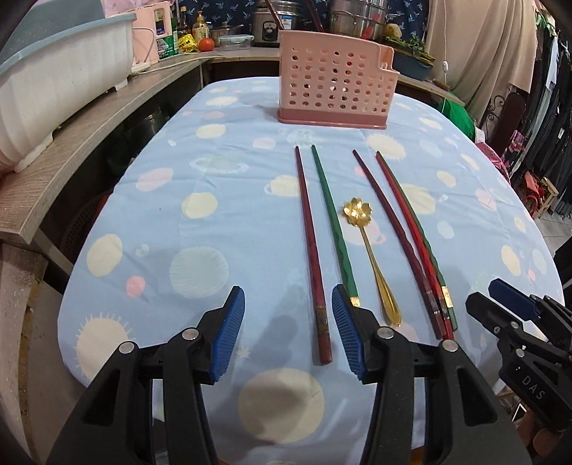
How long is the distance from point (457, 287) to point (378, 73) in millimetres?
299

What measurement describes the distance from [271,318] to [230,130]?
26.1 cm

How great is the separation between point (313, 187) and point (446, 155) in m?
0.272

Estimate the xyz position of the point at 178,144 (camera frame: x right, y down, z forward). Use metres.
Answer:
(-0.149, -0.121, 0.271)

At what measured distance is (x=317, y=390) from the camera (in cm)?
11.5

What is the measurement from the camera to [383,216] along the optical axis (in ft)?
0.678

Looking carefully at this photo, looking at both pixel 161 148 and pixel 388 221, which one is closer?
pixel 388 221

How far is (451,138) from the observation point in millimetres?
356

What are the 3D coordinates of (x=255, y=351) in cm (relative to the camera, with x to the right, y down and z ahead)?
(-2.0, 7.6, 12.9)

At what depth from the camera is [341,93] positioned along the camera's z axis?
279 mm

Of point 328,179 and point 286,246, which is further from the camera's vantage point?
point 328,179

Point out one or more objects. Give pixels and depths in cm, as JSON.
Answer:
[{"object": "gold spoon", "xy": [371, 257], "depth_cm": 17.7}, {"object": "dark red chopstick", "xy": [311, 246], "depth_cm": 17.9}, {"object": "pink utensil basket", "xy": [335, 87], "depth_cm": 27.4}]

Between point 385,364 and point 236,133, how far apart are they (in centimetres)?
30.9

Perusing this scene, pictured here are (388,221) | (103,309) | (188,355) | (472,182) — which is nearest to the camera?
(188,355)

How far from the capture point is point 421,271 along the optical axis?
165 millimetres

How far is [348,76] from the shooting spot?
10.11 inches

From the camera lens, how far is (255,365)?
0.406 feet

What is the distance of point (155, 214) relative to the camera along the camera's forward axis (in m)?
0.194
